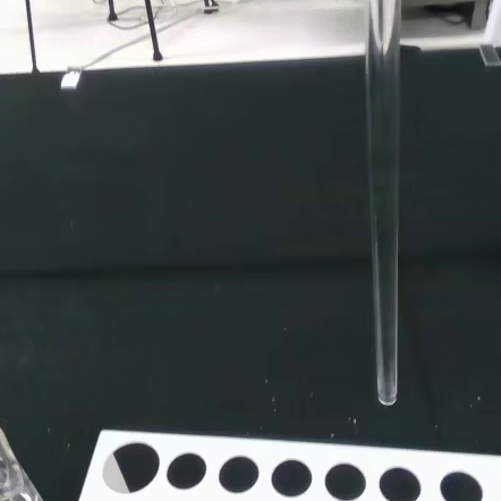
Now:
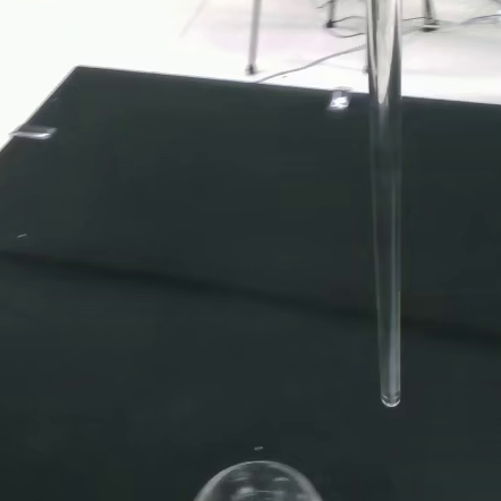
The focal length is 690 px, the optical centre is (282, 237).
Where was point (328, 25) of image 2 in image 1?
[110, 19]
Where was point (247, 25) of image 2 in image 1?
[26, 29]
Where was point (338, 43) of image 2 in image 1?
[123, 35]
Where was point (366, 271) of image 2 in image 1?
[102, 230]
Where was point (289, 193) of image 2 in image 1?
[23, 172]
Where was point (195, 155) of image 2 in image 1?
out of view
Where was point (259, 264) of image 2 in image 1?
out of view
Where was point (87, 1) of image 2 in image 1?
out of view
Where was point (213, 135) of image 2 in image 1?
out of view
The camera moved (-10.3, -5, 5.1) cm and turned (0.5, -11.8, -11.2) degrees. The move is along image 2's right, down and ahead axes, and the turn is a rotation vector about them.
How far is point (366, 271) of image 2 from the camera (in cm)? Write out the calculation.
In image 1: (102, 230)
Lens distortion: small
Without the rotation = (102, 230) rotated by (-0.5, 11.8, 11.2) degrees = (251, 216)
Shift in x = 251 - 366 = -115 px
Pixels from centre = 251 - 282 = -31 px
Depth = (focal length · move right - pixels from centre · move ahead) / shift = (690 · (-10.3) - (-31) · 5.1) / (-115) = (-7107 - (-158.1)) / (-115) = -6948.9 / (-115) = 60.4 cm
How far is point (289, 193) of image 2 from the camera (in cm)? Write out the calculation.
In image 1: (23, 172)
Lens distortion: small
Without the rotation = (23, 172) rotated by (-0.5, 11.8, 11.2) degrees = (191, 148)
Shift in x = 191 - 289 = -98 px
Pixels from centre = 191 - 282 = -91 px
Depth = (focal length · move right - pixels from centre · move ahead) / shift = (690 · (-10.3) - (-91) · 5.1) / (-98) = (-7107 - (-464.1)) / (-98) = -6642.9 / (-98) = 67.8 cm
